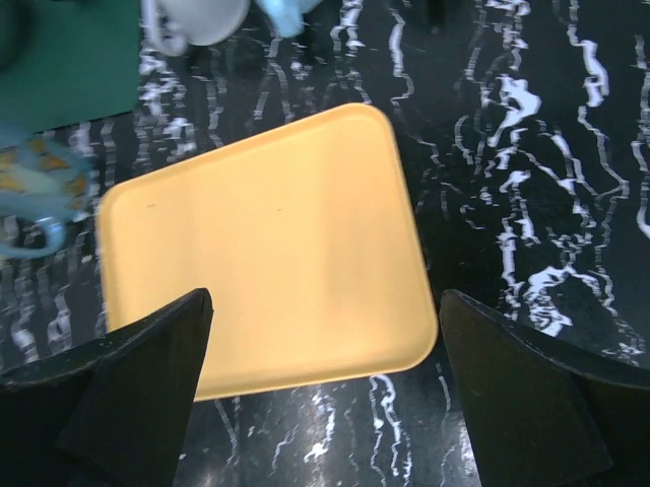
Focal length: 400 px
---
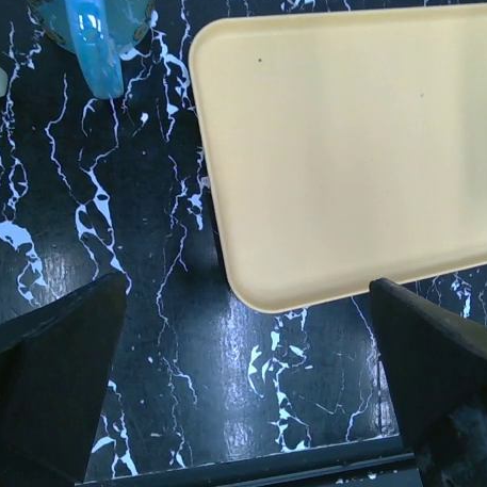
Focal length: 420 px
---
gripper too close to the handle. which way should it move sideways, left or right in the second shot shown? Right
